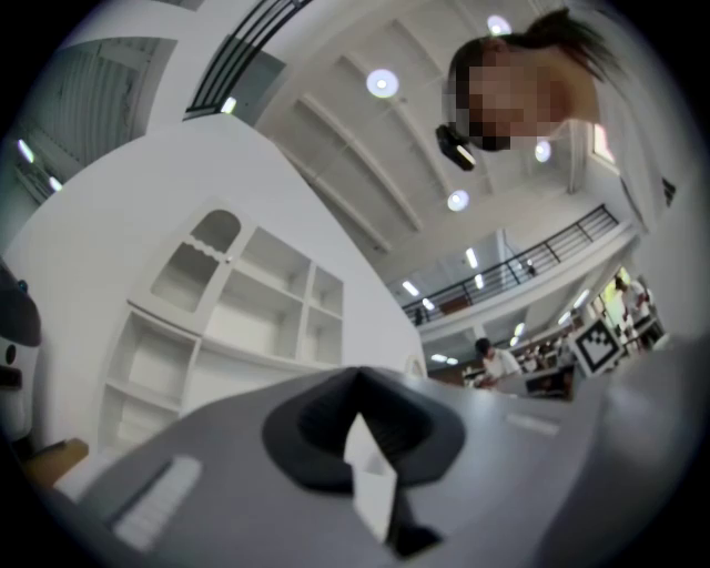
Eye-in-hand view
<question>What is the distance between the surface at (387, 279) and the surface at (250, 156), measured point to point in metres? Just the number.</question>
<answer>5.56</answer>
<question>Determine whether the surface at (250, 156) or the surface at (460, 277) is closer to the camera.</question>
<answer>surface at (250, 156)</answer>
<question>Does the surface at (387, 279) appear closer to the camera than the surface at (496, 318) in this picture?</question>
<answer>No</answer>
<question>Can you tell how far the surface at (308, 355) is from the camera in metres? Just the number.</question>
<answer>0.98</answer>
